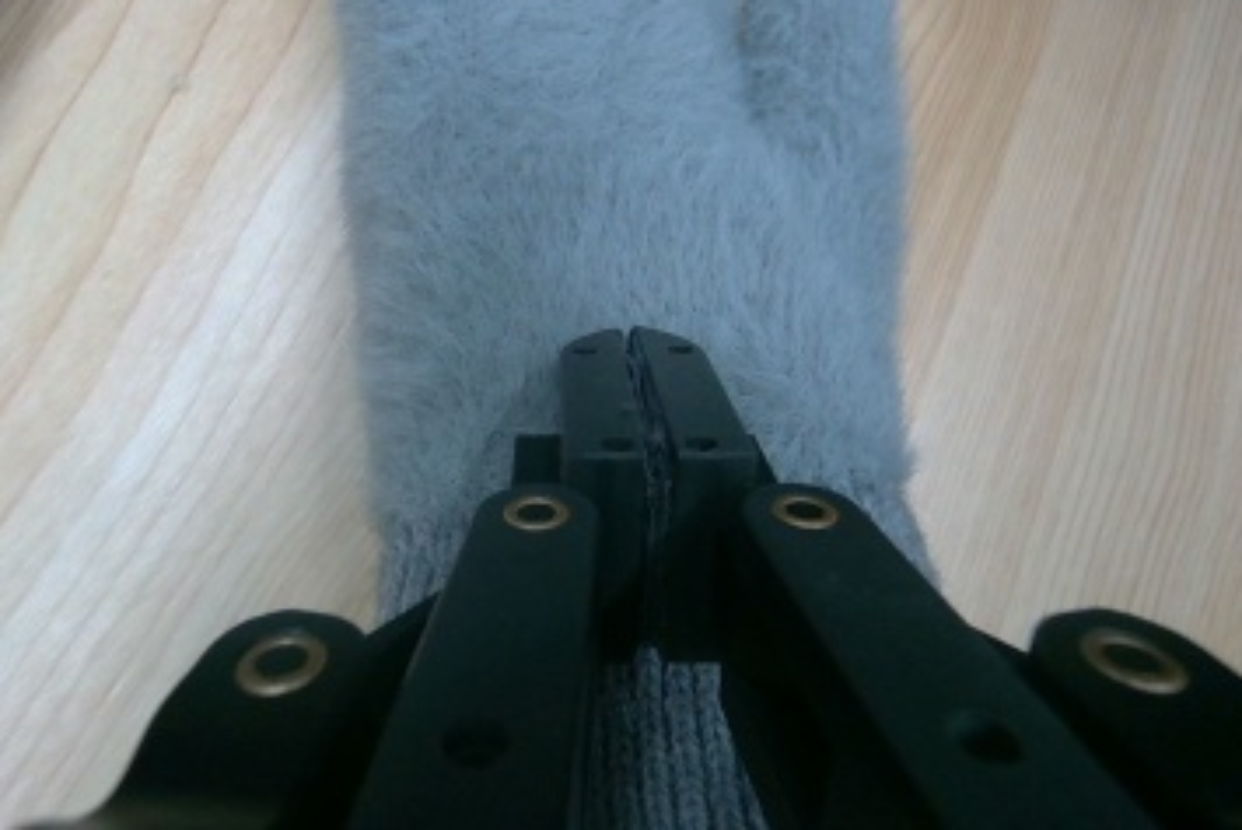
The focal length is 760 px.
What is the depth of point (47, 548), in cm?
11.6
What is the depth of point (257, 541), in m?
0.120
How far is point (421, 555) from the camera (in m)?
0.109
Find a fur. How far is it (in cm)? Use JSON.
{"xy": [627, 145], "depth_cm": 14.6}
